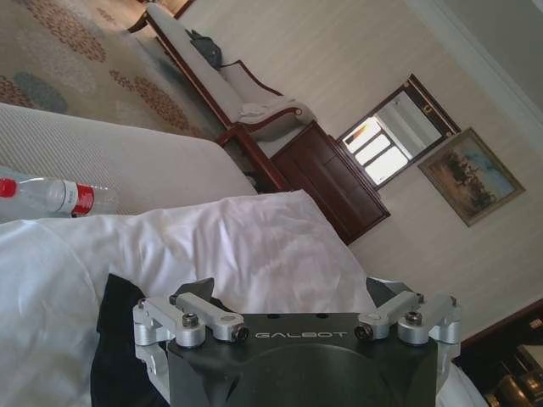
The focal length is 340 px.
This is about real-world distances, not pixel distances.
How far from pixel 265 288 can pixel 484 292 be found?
137.75 inches

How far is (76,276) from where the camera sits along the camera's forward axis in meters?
0.376

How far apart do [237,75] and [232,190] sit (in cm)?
259.7

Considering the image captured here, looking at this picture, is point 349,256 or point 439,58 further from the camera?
point 439,58

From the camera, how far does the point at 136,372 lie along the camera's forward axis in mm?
380

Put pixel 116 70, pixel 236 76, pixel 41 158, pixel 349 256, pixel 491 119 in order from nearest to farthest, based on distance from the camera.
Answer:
1. pixel 41 158
2. pixel 349 256
3. pixel 116 70
4. pixel 491 119
5. pixel 236 76

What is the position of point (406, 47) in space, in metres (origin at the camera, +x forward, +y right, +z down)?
(3.342, 1.346, -1.612)

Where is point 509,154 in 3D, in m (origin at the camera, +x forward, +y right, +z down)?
(3.210, 2.286, -0.517)

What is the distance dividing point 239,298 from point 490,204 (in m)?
3.456

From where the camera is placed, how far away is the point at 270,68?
371.5 centimetres

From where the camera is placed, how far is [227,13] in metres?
3.770

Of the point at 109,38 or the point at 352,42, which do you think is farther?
the point at 352,42

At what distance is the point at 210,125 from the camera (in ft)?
11.244

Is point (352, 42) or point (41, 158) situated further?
point (352, 42)

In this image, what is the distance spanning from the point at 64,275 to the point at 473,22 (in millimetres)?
3714

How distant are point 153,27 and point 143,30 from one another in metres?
0.624

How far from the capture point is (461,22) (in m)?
3.113

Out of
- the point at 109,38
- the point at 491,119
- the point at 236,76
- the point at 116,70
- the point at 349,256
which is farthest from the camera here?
the point at 236,76

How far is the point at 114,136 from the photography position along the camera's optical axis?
3.321 feet

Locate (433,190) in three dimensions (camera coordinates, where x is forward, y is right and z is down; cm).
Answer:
(342.2, 164.3, -18.2)

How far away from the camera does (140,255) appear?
19.28 inches

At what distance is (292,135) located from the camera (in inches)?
137.93

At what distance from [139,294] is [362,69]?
3.580m
